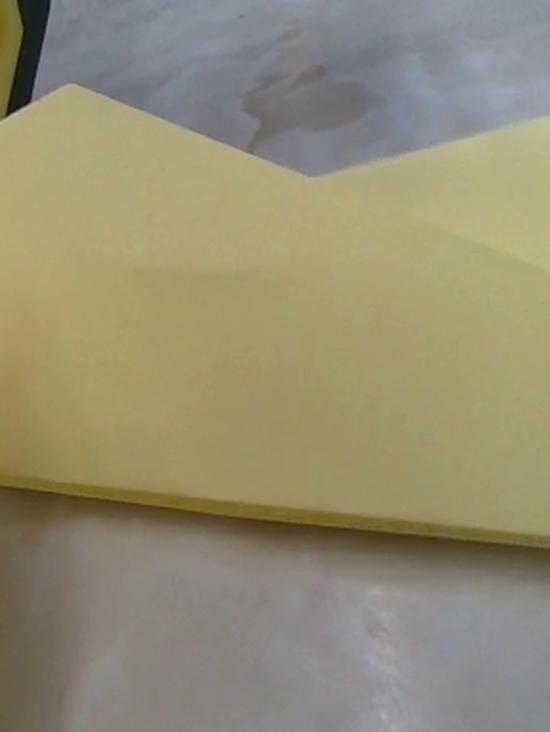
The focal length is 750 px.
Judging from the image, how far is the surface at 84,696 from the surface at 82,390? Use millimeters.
39
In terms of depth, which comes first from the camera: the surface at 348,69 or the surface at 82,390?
surface at 82,390
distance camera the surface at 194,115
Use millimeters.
182
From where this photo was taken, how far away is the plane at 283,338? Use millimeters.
90
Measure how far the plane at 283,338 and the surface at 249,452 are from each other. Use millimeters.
16
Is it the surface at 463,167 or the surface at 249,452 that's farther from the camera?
surface at 463,167
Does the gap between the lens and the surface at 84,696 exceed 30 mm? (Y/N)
Y
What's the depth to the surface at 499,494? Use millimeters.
71
